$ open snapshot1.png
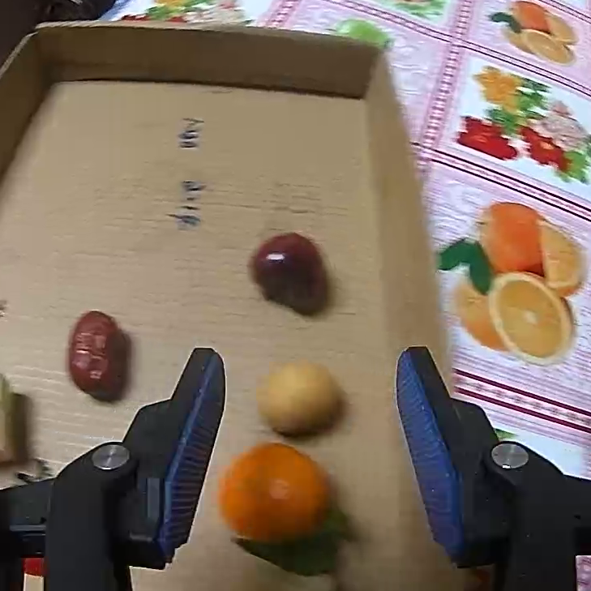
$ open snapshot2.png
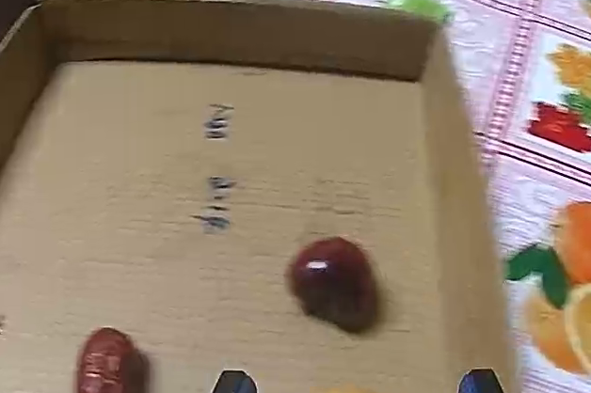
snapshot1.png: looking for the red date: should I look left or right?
Left.
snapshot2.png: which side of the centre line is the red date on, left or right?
Left.
